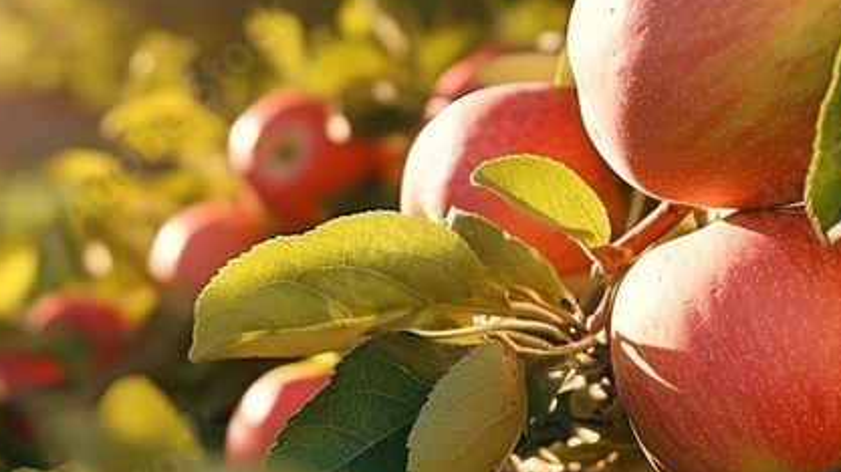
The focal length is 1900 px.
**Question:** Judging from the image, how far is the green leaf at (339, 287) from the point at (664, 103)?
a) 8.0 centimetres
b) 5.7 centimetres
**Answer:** a) 8.0 centimetres

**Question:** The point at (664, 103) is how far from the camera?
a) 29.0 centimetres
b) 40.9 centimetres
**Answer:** b) 40.9 centimetres

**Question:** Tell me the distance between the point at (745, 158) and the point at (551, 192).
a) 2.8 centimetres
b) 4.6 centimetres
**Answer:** b) 4.6 centimetres

